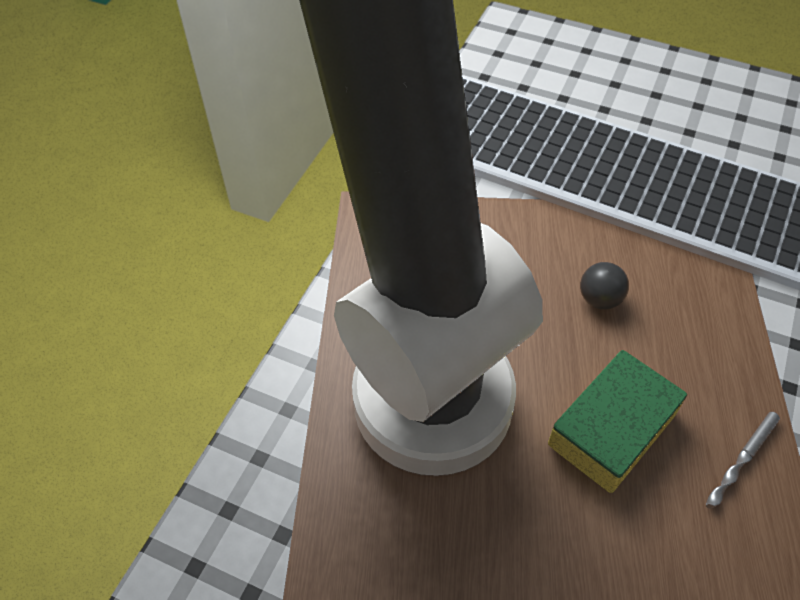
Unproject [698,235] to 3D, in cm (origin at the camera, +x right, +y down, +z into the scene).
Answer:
(28.4, -6.1, 74.2)

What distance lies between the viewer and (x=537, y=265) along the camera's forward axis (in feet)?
2.433

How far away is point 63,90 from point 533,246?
188.1cm

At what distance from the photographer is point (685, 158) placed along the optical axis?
80.3 cm

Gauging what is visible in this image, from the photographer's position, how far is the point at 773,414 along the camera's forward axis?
637mm

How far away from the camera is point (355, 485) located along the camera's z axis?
0.612 metres

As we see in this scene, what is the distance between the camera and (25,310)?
1.751 m

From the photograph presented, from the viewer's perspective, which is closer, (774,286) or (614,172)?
(774,286)

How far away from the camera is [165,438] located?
1.564m

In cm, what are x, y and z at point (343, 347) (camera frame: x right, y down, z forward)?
(-5.0, 4.2, 68.8)

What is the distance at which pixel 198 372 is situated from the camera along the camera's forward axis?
165.4 centimetres

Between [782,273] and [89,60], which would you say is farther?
[89,60]

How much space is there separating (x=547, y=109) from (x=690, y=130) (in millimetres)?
158

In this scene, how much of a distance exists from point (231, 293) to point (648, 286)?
1.217m

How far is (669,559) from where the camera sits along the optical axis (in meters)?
0.577

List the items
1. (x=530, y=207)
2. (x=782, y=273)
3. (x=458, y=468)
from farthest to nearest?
(x=530, y=207), (x=782, y=273), (x=458, y=468)

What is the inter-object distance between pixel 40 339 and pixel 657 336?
1.433 metres
